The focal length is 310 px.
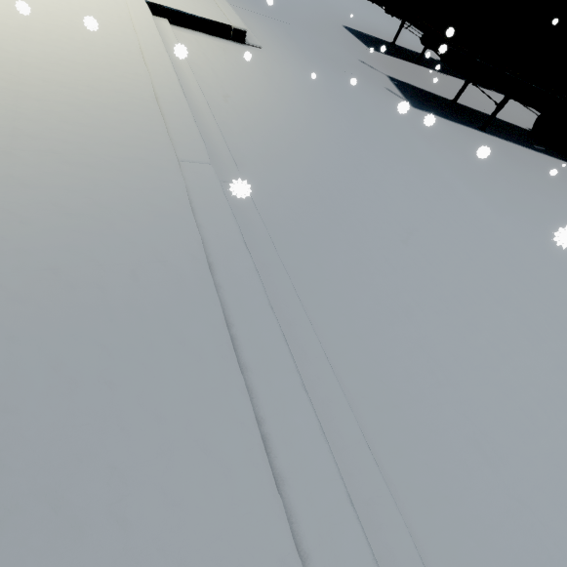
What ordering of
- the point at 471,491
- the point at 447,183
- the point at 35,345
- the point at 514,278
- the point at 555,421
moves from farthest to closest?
the point at 447,183, the point at 514,278, the point at 555,421, the point at 471,491, the point at 35,345

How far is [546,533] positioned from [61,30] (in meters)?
7.08

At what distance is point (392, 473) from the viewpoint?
2.16 m

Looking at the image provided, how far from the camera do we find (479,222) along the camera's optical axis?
5051 millimetres

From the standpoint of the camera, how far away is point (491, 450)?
2511 millimetres

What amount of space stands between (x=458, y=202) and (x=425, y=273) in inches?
95.5

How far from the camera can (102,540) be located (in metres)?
1.35

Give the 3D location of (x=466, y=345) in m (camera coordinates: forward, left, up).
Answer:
(3.15, -1.88, -0.64)

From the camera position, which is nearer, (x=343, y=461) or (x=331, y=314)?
(x=343, y=461)

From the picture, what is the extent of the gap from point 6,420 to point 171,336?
0.82 meters

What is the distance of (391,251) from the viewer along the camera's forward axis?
3.76m

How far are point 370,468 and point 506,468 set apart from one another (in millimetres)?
1288

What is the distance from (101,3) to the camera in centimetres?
498

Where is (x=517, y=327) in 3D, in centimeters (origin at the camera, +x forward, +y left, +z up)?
(363, -278, -52)

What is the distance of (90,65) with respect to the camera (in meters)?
3.68

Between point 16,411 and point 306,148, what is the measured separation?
444 cm

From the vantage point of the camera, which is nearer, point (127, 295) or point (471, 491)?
point (127, 295)

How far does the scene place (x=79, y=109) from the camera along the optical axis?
10.1 ft

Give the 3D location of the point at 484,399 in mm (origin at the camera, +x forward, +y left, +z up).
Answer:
(2798, -1831, -1055)

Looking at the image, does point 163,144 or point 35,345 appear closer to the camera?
point 35,345

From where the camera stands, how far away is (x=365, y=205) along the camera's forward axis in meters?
4.25

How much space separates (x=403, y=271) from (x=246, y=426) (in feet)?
8.51

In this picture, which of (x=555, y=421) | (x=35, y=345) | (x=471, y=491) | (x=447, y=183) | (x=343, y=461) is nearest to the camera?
(x=35, y=345)
